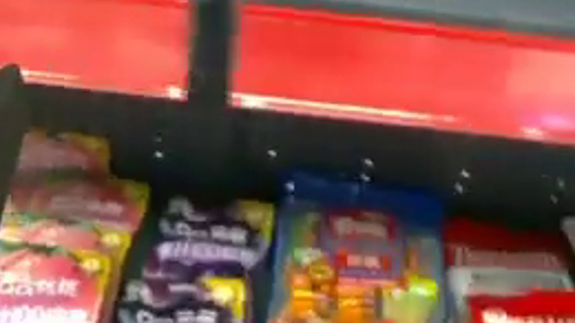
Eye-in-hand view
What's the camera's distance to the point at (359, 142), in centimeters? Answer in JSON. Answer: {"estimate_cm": 71.7}
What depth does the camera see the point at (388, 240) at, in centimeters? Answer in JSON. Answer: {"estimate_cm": 66.9}
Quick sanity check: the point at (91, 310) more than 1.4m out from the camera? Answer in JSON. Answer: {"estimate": false}
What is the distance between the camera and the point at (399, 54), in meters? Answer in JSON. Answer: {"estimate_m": 0.273}
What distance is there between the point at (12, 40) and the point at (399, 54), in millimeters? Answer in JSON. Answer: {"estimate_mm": 147}
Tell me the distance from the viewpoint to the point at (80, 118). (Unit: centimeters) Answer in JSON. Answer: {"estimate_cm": 70.4}
